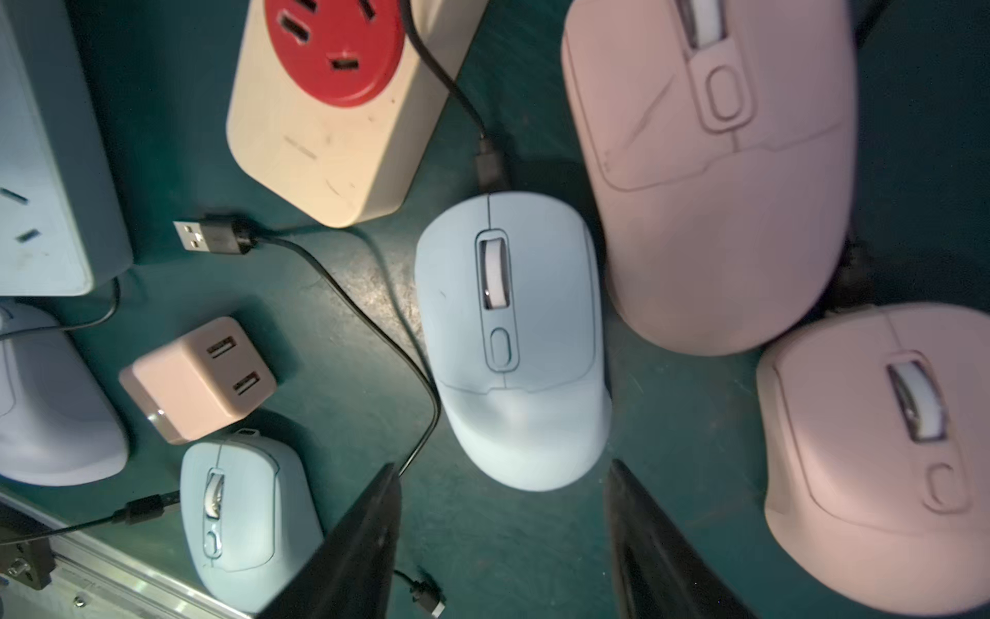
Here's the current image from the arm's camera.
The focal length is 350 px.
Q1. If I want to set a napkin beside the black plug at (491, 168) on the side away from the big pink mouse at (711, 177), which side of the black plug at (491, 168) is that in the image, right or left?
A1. left

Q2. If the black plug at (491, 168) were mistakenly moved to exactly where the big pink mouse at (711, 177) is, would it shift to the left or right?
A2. right

